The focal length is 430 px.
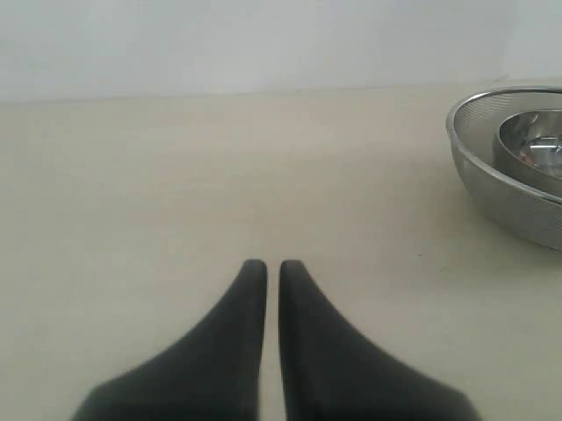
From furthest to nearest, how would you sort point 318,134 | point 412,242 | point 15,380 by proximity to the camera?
point 318,134
point 412,242
point 15,380

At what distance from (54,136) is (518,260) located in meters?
0.537

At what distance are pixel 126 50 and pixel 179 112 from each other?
11.6 centimetres

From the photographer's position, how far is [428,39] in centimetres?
63.4

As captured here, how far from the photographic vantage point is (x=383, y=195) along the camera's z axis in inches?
16.81

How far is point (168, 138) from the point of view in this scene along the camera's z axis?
546mm

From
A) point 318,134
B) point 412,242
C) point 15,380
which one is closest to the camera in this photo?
point 15,380

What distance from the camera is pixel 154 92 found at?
656 millimetres

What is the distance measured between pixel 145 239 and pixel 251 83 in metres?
0.352

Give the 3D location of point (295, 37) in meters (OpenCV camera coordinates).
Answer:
(0.023, -0.221, 0.623)

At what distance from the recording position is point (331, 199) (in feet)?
1.394

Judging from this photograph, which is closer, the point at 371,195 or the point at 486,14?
the point at 371,195

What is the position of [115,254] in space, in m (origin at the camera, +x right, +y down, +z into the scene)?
(-0.139, 0.054, 0.370)

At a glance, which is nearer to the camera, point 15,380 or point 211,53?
point 15,380

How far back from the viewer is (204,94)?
0.662 metres

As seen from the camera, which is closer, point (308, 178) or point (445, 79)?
point (308, 178)

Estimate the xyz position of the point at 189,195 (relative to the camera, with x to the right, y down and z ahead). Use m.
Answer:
(-0.091, 0.004, 0.439)

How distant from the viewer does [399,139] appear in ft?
1.718

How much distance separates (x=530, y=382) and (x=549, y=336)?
4.3 cm

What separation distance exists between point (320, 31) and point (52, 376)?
528 mm

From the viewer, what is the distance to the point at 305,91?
0.659 meters

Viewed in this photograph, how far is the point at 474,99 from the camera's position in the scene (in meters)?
0.420

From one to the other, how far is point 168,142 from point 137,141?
0.039 m
